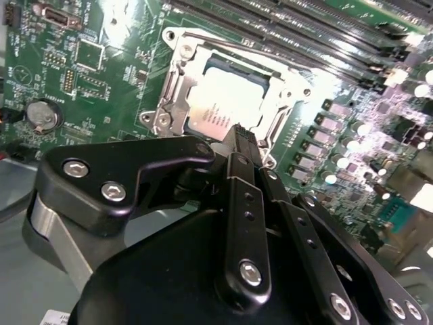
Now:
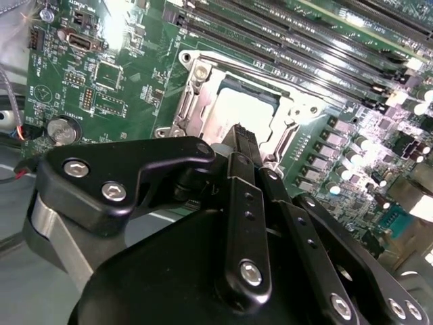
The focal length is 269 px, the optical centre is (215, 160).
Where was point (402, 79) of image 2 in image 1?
[401, 57]
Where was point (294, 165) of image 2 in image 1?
[287, 152]
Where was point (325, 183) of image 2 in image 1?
[321, 172]
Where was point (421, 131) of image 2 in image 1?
[422, 116]
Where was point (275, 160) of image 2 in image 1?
[267, 146]
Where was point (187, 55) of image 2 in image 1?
[171, 32]
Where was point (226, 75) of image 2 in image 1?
[213, 54]
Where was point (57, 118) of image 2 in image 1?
[36, 101]
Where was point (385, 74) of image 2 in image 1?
[383, 53]
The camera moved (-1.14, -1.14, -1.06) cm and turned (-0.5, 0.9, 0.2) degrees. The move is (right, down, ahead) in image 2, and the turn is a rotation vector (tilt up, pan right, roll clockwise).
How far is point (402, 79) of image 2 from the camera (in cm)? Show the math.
In image 1: (401, 57)
Lens distortion: small
Corrected for the turn = (401, 57) rotated by (0.5, -0.9, -0.2) degrees = (395, 55)
Disparity in y = 55 - 79 = -24 px
Pixels from centre = 55 - 160 = -105 px
Depth = (focal length × move down - pixels from centre × move ahead) / disparity = (269 × (-1.14) - (-105) × (-1.06)) / (-24) = (-306.66 - 111.3) / (-24) = -417.96 / (-24) = 17.4 cm
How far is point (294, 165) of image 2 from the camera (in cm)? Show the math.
In image 1: (287, 152)
Lens distortion: small
Corrected for the turn = (287, 152) rotated by (0.5, -0.9, -0.2) degrees = (282, 149)
Disparity in y = 149 - 165 = -16 px
Pixels from centre = 149 - 160 = -11 px
Depth = (focal length × move down - pixels from centre × move ahead) / disparity = (269 × (-1.14) - (-11) × (-1.06)) / (-16) = (-306.66 - 11.66) / (-16) = -318.32 / (-16) = 19.9 cm
